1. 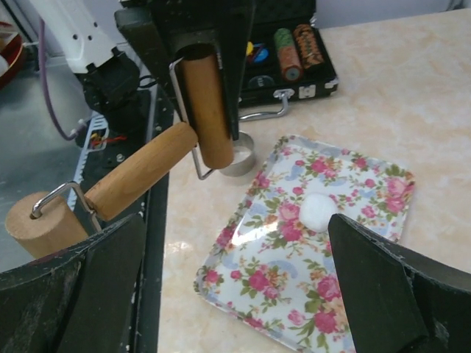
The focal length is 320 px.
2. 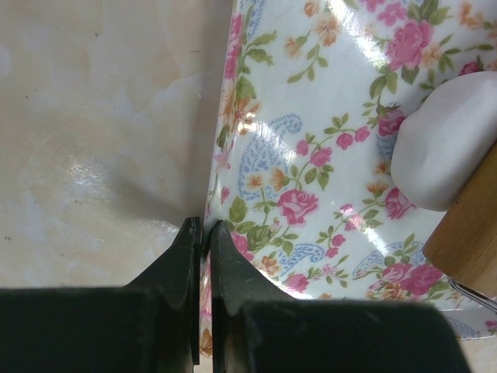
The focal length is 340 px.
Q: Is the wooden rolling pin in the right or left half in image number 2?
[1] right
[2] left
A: 1
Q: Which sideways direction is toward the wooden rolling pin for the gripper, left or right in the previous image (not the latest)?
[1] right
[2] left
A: 2
